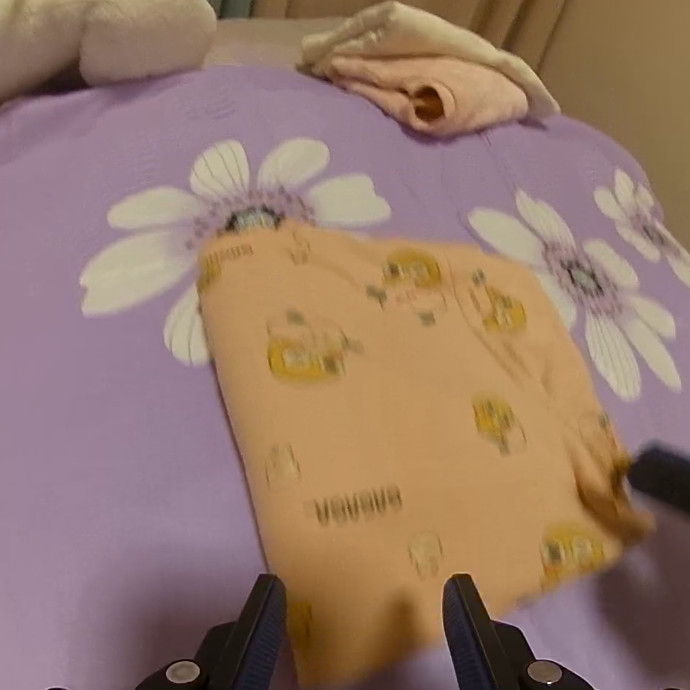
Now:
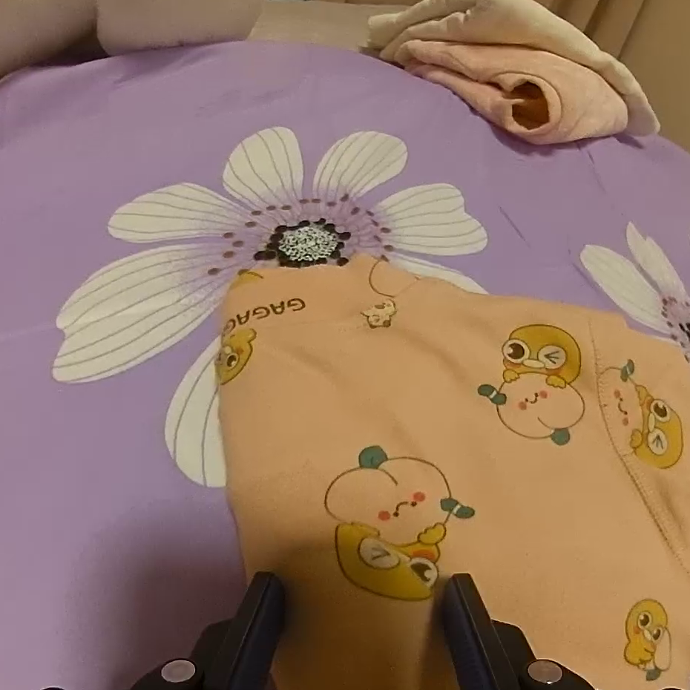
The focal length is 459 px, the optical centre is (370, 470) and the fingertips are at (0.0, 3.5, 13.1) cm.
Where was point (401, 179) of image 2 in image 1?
[325, 173]
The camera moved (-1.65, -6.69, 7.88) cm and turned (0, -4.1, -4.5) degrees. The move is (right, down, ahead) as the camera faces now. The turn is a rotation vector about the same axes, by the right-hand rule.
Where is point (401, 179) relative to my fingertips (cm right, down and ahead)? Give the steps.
Match in image 1: (325, 173)
Lens distortion: too large to triangulate
Estimated depth ≈ 26.5 cm
Right of the camera ≈ 2.1 cm
Down from the camera ≈ -19.7 cm
Offset = (right, down, depth) − fingertips = (2.1, -19.7, 26.5) − (0.0, 3.5, 13.1) = (2.1, -23.2, 13.4) cm
Would closing now pinch that exact spot? no
